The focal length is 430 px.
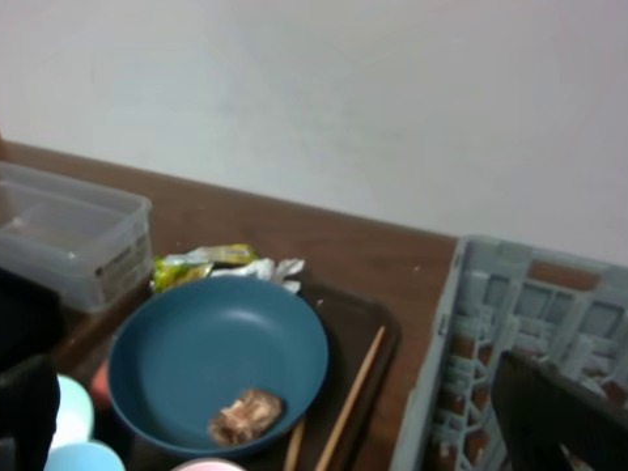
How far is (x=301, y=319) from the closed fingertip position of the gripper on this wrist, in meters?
0.346

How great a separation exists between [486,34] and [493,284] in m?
0.283

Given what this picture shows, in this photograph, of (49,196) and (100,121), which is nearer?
(49,196)

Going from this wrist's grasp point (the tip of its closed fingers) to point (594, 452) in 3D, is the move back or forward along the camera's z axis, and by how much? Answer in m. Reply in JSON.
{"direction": "back", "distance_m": 0.026}

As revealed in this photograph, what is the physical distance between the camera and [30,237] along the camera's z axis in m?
0.605

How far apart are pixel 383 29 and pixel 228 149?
31.2 cm

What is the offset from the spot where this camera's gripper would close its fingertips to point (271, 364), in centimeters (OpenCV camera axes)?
(-3.5, 9.7, 33.6)

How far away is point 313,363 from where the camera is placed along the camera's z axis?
40.2 centimetres

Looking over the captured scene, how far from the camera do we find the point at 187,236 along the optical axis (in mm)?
624

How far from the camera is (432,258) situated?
0.599 meters

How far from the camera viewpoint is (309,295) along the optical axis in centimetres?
52.3

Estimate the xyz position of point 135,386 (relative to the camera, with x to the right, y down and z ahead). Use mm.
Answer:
(-168, 142, 386)

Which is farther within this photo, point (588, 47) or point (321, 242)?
point (321, 242)

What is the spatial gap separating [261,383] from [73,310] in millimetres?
251

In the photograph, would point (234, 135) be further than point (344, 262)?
Yes

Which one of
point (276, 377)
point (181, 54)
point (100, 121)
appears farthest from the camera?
point (100, 121)

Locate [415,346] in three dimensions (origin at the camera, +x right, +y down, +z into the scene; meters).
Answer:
(0.107, 0.118, 0.466)

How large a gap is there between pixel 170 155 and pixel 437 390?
1.986ft

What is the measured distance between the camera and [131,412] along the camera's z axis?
349 millimetres

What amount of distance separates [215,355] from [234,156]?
1.240 ft

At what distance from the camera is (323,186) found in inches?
26.74

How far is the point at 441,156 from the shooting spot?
0.588 meters

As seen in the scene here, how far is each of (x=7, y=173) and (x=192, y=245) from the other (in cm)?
30.6

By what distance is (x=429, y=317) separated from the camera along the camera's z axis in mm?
504

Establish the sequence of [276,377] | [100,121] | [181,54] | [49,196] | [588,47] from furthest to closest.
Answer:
1. [100,121]
2. [181,54]
3. [49,196]
4. [588,47]
5. [276,377]

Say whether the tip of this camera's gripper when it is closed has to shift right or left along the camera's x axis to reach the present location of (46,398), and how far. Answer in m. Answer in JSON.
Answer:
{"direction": "left", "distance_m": 0.048}

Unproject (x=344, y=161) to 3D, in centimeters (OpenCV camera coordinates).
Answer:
(4.5, -11.1, 64.4)
